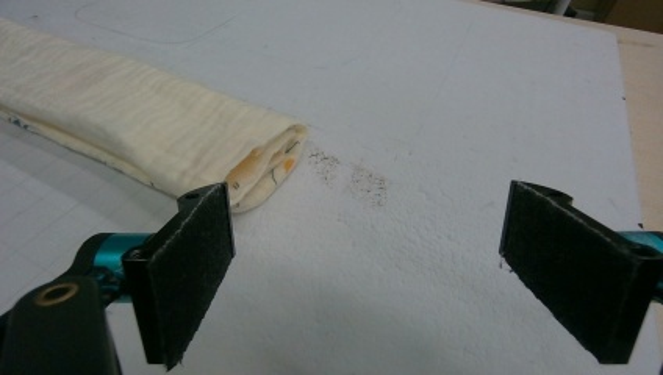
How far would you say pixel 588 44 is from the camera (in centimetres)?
29.5

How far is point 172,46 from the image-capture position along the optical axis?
280mm

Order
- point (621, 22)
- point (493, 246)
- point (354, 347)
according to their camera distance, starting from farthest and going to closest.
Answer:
1. point (621, 22)
2. point (493, 246)
3. point (354, 347)

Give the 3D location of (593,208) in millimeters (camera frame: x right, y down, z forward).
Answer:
(134, 11, 172)

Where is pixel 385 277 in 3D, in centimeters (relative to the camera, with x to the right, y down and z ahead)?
(2.3, 3.9, 14.5)

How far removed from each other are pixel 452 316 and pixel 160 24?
0.333 meters

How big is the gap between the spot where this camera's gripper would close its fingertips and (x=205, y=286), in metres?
0.053

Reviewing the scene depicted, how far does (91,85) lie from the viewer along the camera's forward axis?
193 millimetres

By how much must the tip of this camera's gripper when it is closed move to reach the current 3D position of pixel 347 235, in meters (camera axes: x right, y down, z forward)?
(-0.001, 0.016, 0.047)

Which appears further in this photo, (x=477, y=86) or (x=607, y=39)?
(x=607, y=39)

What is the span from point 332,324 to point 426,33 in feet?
0.886

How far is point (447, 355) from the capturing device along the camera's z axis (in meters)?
0.125

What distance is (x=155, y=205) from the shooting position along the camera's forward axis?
0.169 m

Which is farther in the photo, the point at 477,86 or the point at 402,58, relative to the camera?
the point at 402,58

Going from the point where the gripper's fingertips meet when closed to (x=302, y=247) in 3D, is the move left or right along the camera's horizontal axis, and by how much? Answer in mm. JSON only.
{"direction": "left", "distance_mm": 22}

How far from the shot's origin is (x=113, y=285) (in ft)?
0.217

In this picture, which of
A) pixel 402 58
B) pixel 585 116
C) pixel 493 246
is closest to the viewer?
pixel 493 246

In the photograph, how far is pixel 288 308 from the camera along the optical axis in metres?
0.136

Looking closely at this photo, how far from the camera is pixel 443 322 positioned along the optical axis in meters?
0.133

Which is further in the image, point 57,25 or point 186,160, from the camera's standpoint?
point 57,25

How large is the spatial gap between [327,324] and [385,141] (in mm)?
114

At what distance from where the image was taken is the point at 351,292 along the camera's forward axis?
0.461 ft

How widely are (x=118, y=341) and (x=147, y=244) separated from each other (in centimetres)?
8.6

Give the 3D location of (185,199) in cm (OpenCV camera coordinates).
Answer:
(-3.7, 0.3, 8.7)

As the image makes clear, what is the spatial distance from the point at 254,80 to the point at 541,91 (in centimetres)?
20.9

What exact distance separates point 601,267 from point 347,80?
20.9 cm

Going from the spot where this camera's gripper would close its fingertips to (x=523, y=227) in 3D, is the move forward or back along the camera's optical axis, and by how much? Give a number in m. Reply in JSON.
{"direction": "back", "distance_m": 0.022}
